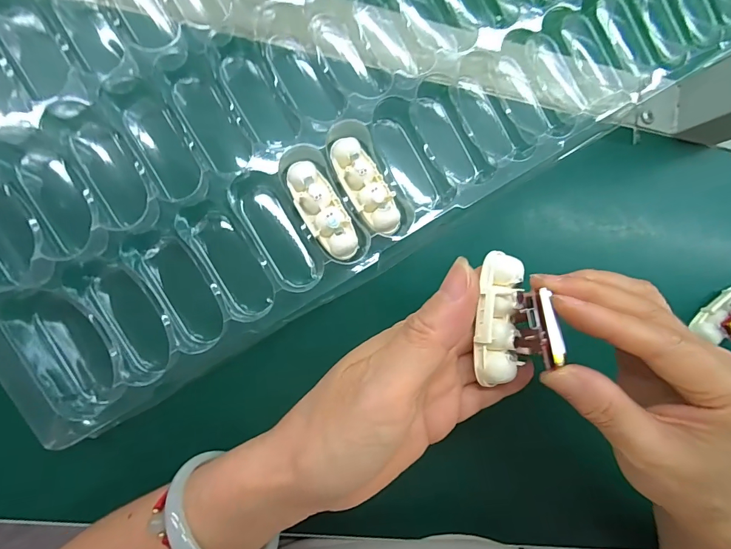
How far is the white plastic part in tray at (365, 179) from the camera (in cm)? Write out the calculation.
Edge pixels: (336, 140), (394, 233)
Actual span ≈ 6.8 cm
Apparent span = √((394 − 336)² + (233 − 140)²) = 110 px
Focal length ≈ 390 px
Distance = focal length × actual span / apparent span = 390 × 6.8 / 110 = 24.1 cm
